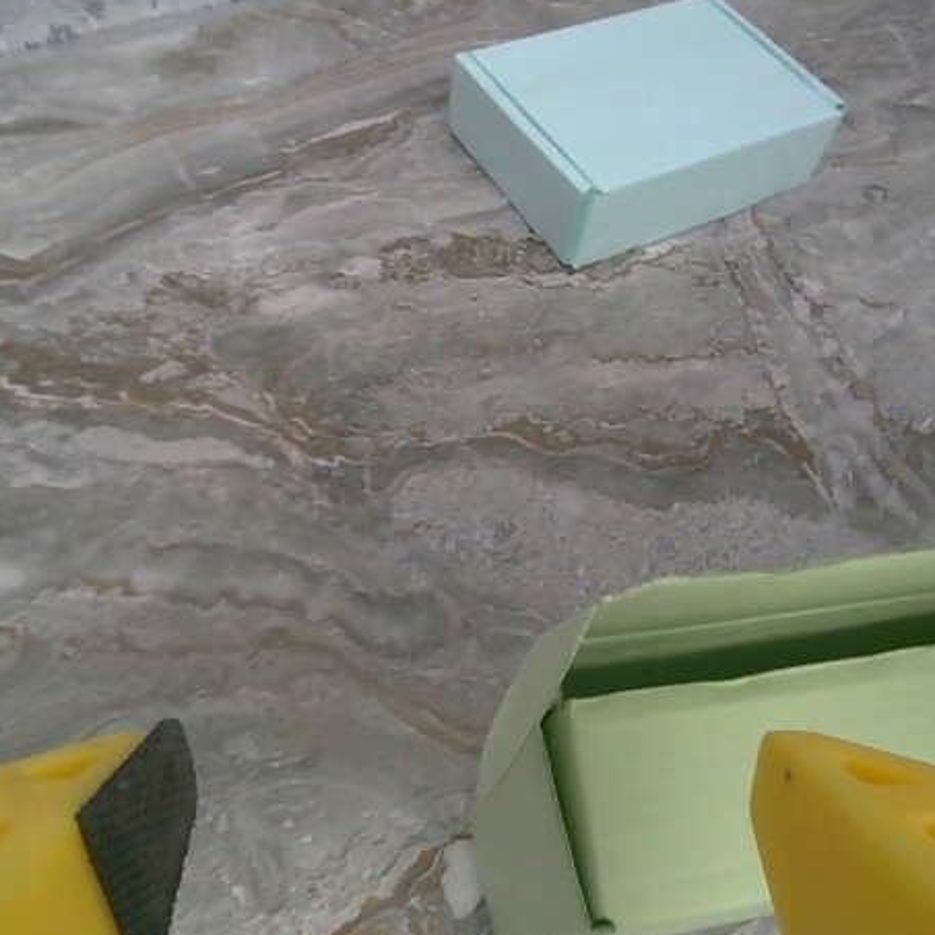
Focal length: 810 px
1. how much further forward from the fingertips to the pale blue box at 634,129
307 mm from the fingertips.
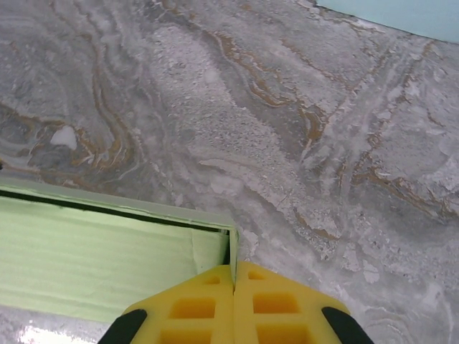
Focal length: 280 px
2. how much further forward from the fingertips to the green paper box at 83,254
13 mm from the fingertips.
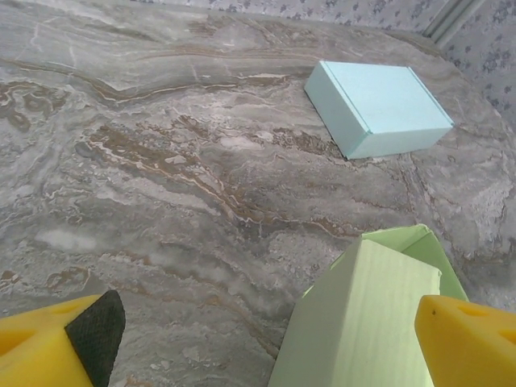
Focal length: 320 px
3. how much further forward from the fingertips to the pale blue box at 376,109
268 mm from the fingertips.
